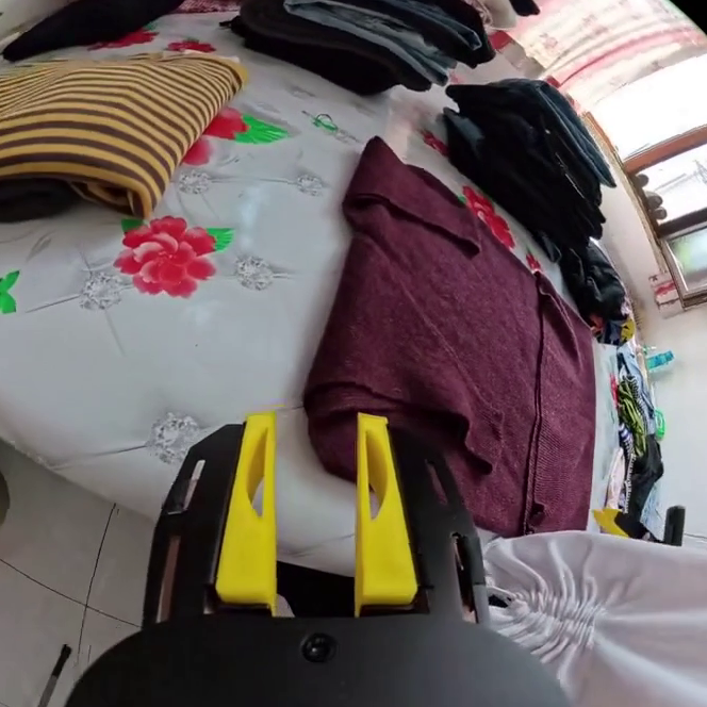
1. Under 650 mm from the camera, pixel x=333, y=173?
yes
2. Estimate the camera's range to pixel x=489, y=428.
approx. 273 mm
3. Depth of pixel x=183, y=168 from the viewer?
approx. 203 mm
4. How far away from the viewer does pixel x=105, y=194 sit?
approx. 148 mm
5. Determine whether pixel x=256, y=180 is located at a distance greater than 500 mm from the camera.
no
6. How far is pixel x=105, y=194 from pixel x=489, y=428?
approx. 373 mm
